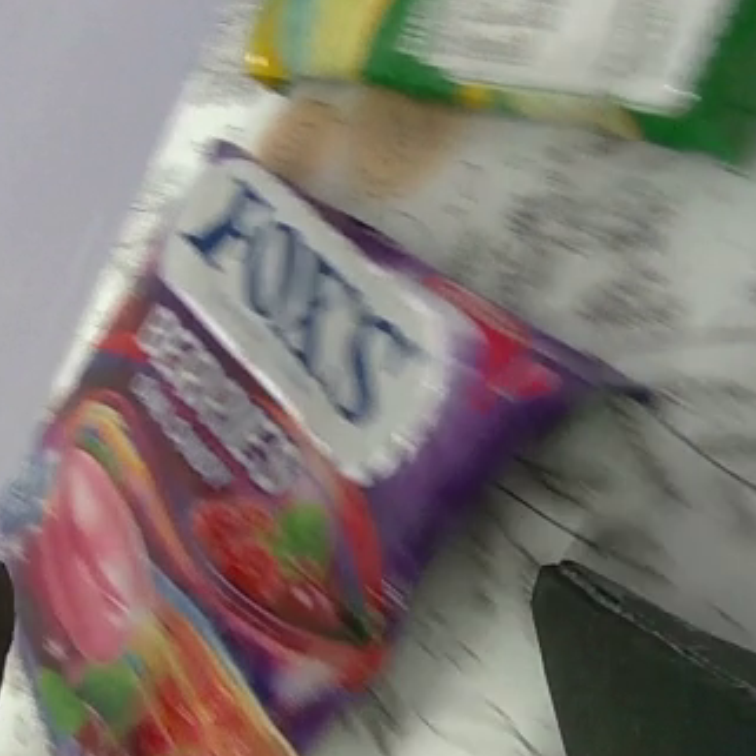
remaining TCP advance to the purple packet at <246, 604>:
1.0 cm
